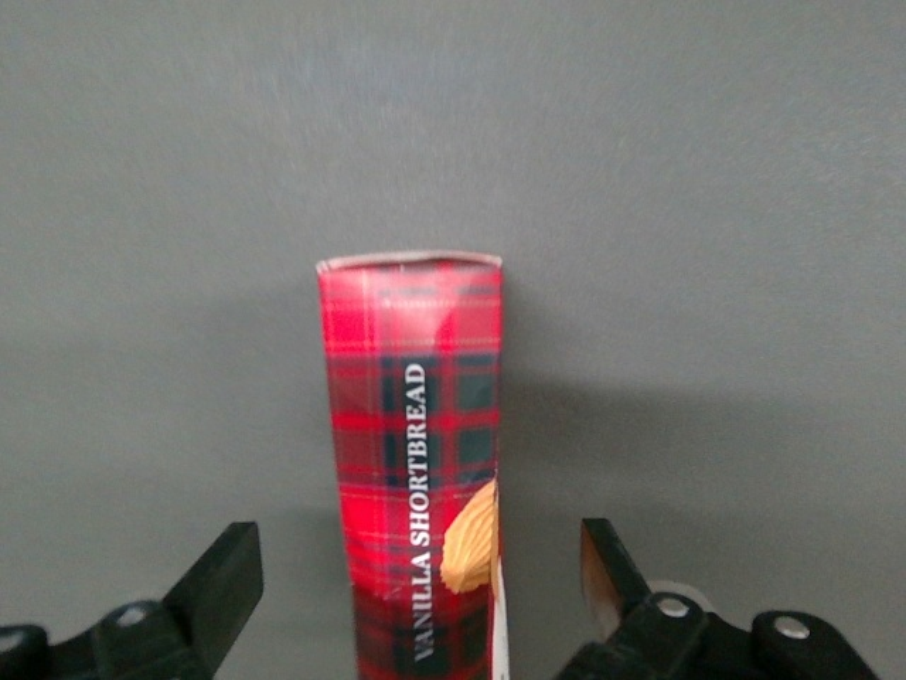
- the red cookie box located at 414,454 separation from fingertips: 5 centimeters.
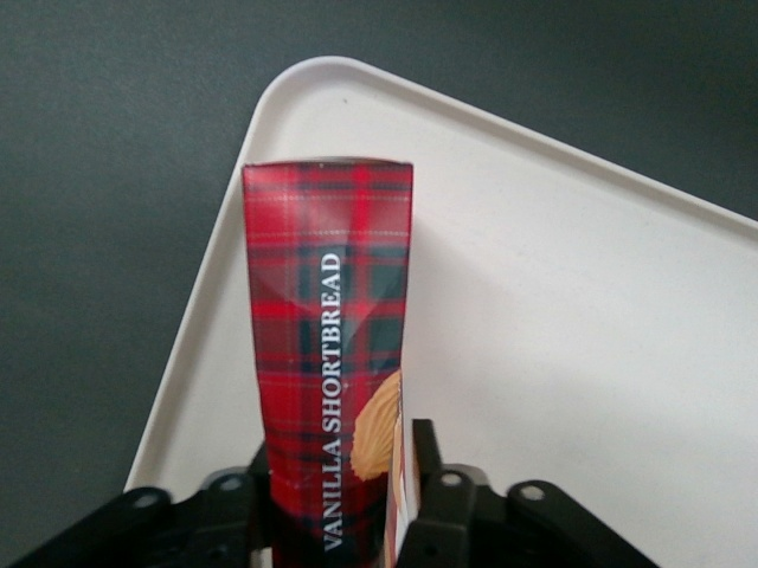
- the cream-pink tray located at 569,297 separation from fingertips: 12 centimeters.
